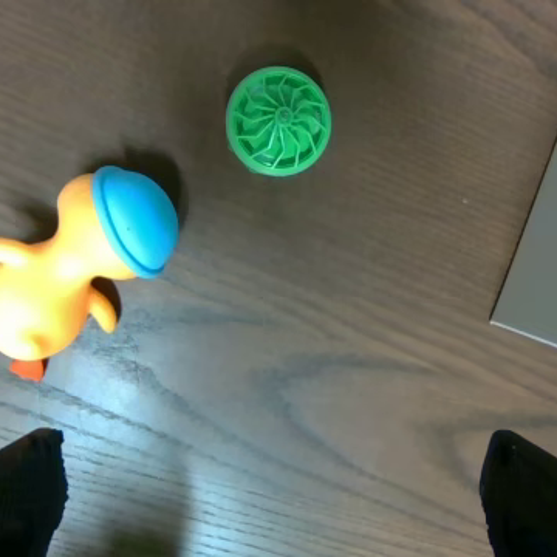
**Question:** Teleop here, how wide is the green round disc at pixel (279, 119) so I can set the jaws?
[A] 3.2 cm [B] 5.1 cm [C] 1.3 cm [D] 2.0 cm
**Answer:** [B]

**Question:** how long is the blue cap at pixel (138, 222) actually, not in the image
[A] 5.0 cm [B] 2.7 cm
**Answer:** [A]

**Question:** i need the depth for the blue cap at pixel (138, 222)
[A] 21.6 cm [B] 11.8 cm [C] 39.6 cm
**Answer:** [A]

